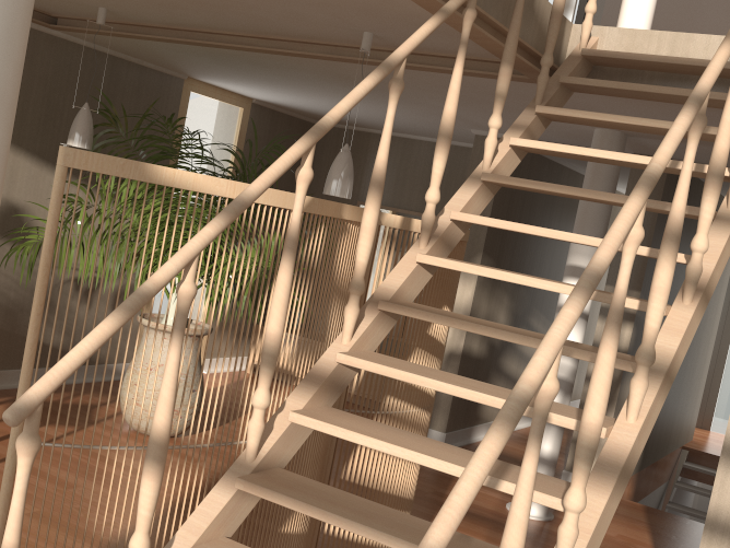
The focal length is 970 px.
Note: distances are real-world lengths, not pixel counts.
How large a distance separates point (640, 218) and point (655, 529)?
4.51 metres

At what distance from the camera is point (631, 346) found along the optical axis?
6744 millimetres

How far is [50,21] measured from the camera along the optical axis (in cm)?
622

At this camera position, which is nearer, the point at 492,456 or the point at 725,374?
the point at 492,456

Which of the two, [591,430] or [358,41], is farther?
[358,41]

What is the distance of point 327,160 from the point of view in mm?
9173

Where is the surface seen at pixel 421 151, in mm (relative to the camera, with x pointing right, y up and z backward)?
(505, 1096, -8706)

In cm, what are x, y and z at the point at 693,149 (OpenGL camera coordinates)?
(88, 33, -261)

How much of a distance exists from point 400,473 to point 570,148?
1495mm

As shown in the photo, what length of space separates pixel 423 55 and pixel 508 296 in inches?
132

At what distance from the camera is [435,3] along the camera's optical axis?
11.4 ft

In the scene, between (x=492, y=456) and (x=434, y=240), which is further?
(x=434, y=240)

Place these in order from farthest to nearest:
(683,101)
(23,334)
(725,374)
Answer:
(725,374) → (23,334) → (683,101)

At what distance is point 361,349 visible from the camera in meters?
3.14

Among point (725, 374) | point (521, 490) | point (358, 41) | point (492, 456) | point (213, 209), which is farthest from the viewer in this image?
point (725, 374)

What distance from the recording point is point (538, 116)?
4.10 metres

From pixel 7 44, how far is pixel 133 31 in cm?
401

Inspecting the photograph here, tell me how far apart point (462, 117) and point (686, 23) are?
252 cm

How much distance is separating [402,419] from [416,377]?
1.13m

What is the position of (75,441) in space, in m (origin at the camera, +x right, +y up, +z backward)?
(-1.69, -0.98, -5.64)

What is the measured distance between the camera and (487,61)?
187 inches

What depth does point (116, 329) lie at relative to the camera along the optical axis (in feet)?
7.05

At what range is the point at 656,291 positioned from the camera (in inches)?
103
